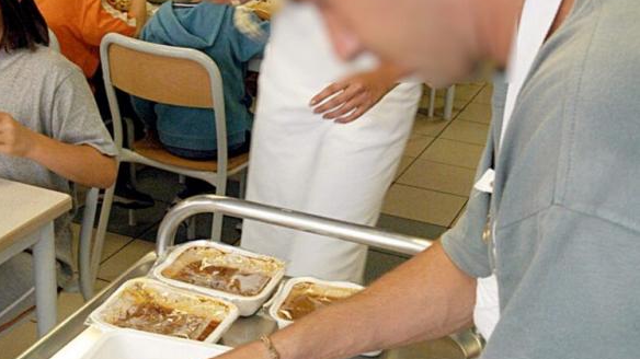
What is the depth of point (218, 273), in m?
1.168
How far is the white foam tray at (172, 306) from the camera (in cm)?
104.8
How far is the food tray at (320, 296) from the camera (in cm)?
112.1
